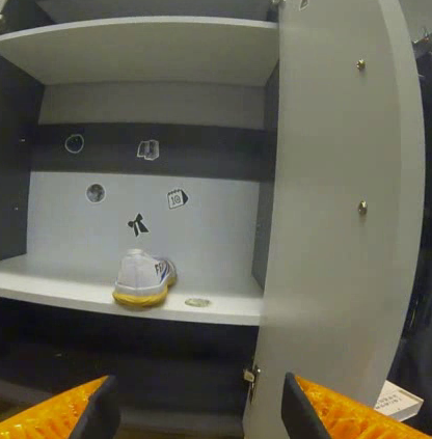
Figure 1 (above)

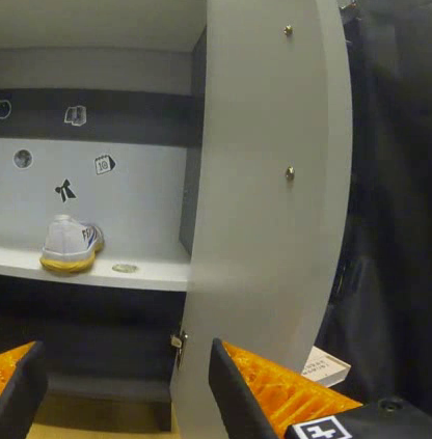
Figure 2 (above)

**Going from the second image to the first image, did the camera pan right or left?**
left

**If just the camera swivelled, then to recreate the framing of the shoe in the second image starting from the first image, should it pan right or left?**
right

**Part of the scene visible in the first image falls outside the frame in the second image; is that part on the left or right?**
left

